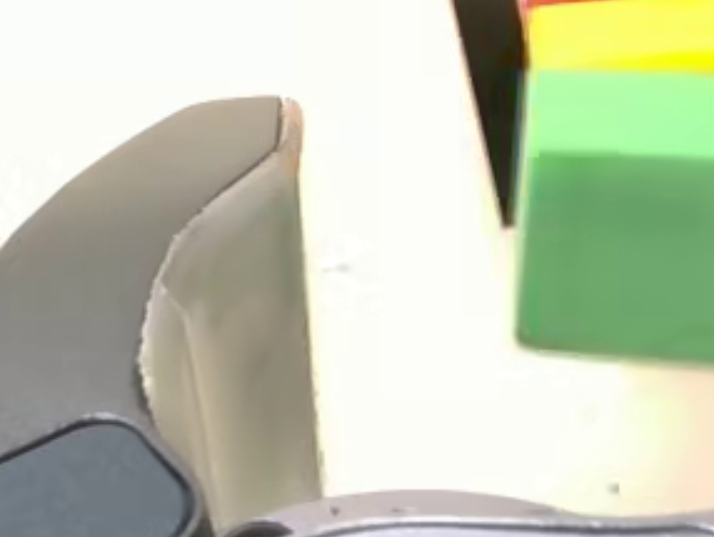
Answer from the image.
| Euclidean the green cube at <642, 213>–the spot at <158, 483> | 0.116 m |
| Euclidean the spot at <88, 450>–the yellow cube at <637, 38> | 0.157 m |
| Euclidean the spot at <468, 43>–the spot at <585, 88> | 0.098 m |
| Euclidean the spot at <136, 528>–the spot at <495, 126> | 0.232 m |
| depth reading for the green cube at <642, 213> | 0.164 m |
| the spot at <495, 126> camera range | 0.284 m |
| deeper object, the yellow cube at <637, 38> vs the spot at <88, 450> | The yellow cube at <637, 38> |
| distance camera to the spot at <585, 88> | 0.180 m |
